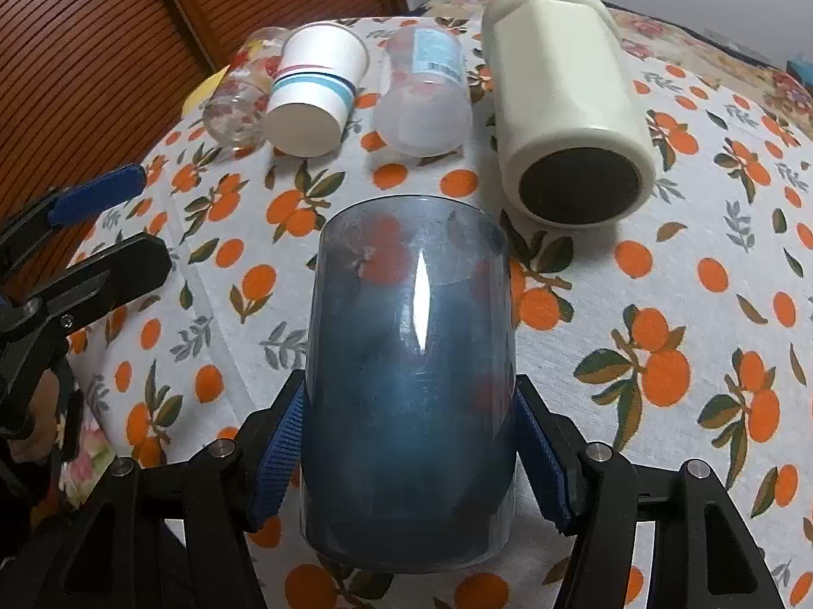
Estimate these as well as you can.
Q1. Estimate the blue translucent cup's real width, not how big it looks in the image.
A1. The blue translucent cup: about 0.058 m.

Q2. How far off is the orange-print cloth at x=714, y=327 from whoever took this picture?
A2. The depth is 0.127 m.

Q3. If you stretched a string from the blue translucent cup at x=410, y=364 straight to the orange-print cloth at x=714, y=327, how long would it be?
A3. Around 0.150 m.

